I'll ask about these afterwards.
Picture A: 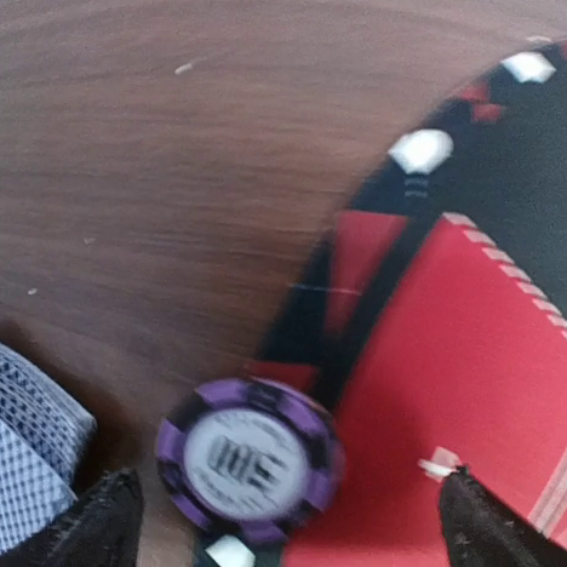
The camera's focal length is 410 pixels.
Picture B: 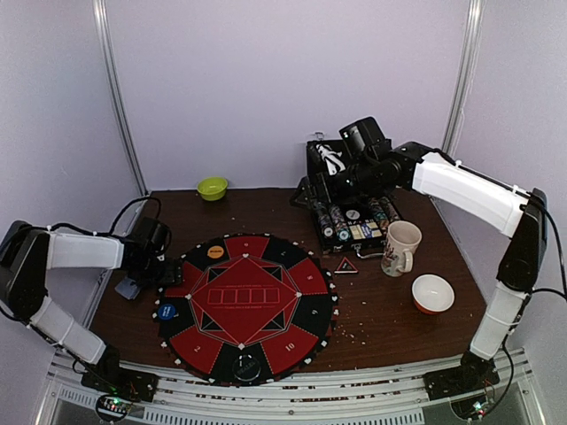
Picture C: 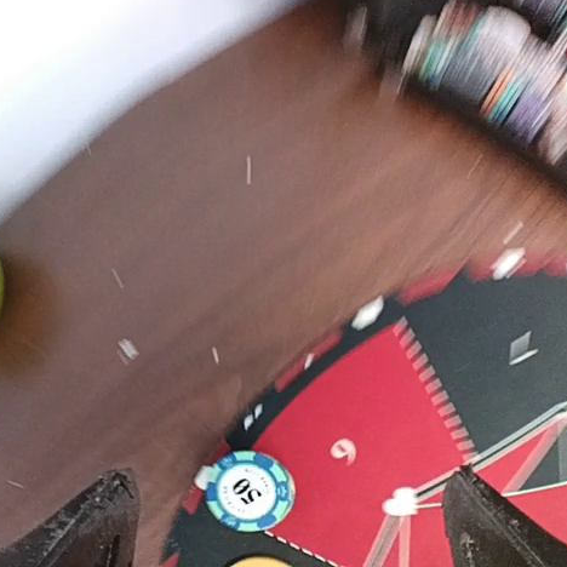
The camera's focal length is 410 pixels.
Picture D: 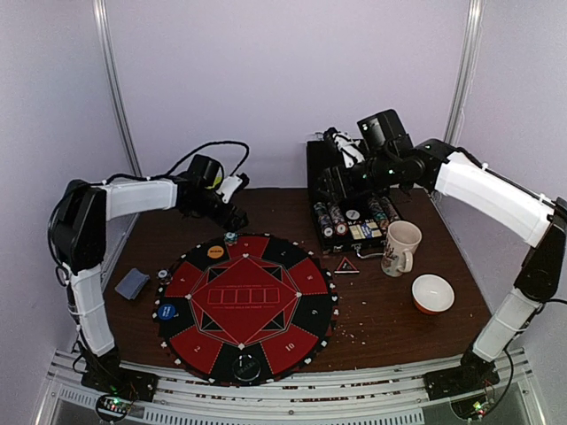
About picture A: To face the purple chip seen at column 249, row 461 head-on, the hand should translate 0.9 cm to the left and 1.5 cm up.
